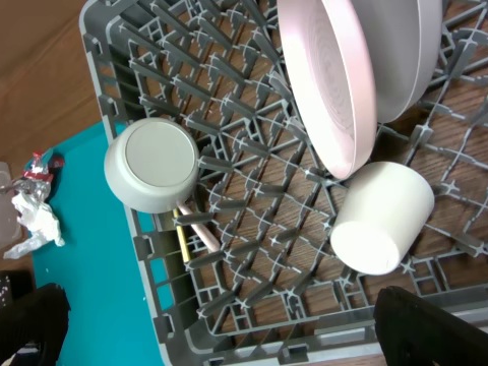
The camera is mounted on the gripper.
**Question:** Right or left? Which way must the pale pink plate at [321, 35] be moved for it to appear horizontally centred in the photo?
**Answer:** left

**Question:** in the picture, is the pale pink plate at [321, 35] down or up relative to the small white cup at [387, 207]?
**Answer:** up

